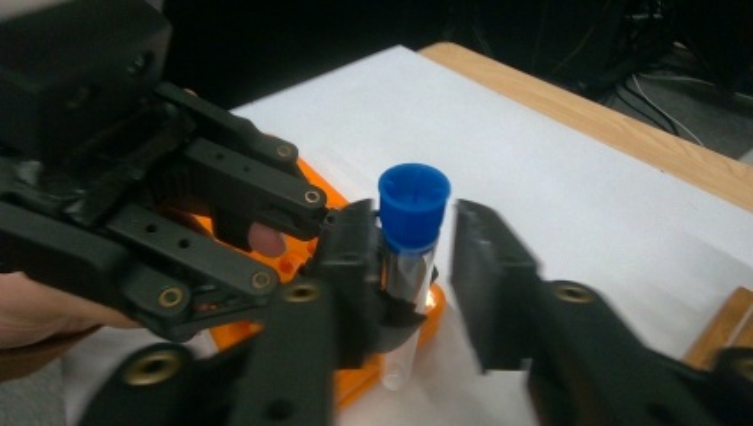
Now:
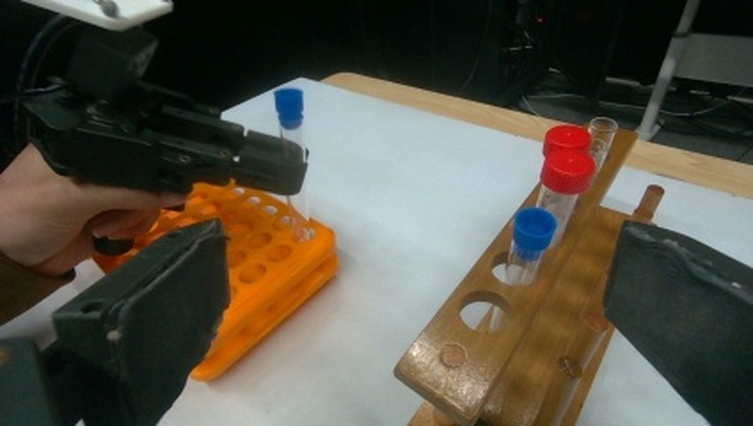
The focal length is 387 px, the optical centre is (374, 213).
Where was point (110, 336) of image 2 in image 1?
on the gripper
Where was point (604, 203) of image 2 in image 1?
out of view
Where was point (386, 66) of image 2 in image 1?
[483, 23]
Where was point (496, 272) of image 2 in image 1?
hidden
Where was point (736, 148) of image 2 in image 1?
out of view
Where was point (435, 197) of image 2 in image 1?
[556, 247]
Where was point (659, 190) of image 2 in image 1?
out of view
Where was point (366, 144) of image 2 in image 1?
[474, 153]
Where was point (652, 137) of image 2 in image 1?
out of view
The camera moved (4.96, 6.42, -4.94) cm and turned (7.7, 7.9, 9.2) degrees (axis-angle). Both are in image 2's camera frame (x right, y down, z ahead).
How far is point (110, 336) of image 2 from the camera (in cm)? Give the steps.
Same point in image 1: it moves with the camera, so can't triangulate
Depth by eye ≈ 5.5 cm
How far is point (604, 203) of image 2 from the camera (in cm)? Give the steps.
Same point in image 1: out of view, so can't triangulate
Depth by eye ≈ 34.0 cm
